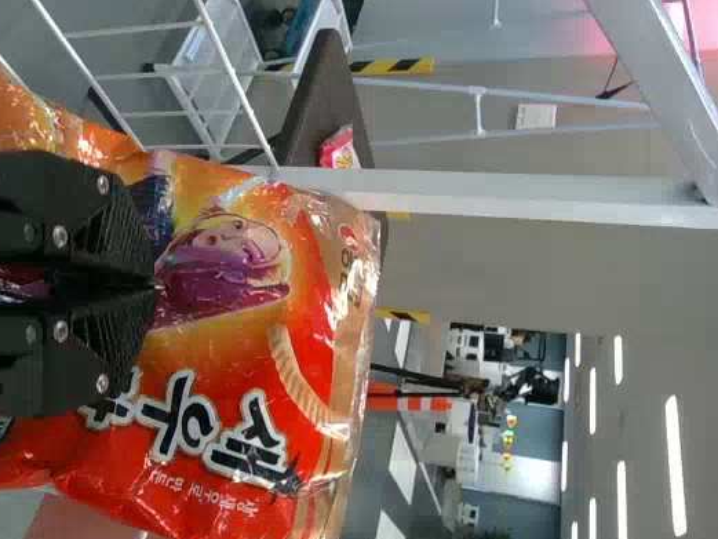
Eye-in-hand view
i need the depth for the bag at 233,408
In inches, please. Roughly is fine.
7 in
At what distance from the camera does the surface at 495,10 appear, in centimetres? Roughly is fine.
205 cm
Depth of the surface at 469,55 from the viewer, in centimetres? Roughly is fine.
203 cm
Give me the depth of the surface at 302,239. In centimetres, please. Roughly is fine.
22 cm
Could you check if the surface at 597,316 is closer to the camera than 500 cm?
Yes
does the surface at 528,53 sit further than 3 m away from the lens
No
